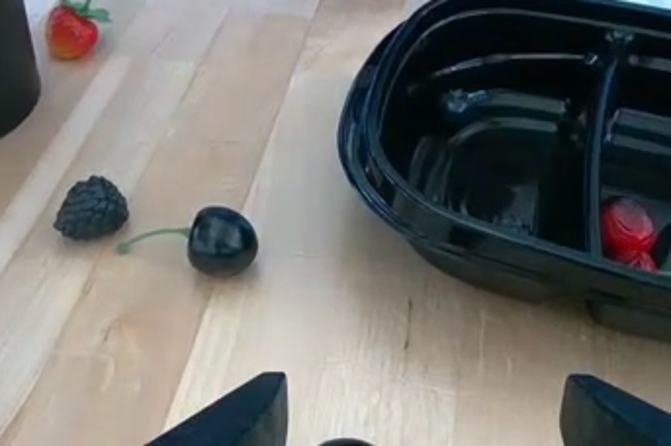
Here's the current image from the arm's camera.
Horizontally speaking, does the blackberry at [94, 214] need to move left or right to be in the middle of the image? Format: JSON
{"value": "right"}

Can you tell me if the dark round fruit at [220, 235] is right or left of the blackberry in this shot? Format: JSON
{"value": "right"}

Is the dark round fruit at [220, 235] more than 0.05 metres wide from edge to edge? Format: JSON
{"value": false}

To be centred horizontally in the shot, must the glossy black oval plastic tray at [533, 96] move to the right or to the left? Format: JSON
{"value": "left"}

Check this for me: is the blackberry wider than 0.042 metres? Format: JSON
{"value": false}

